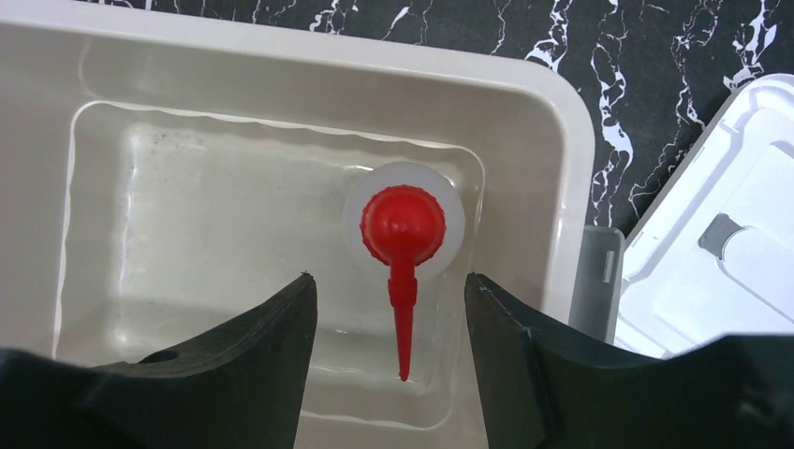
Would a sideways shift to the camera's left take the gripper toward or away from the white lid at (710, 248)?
away from
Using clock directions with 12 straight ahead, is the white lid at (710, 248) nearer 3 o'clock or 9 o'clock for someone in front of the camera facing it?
9 o'clock
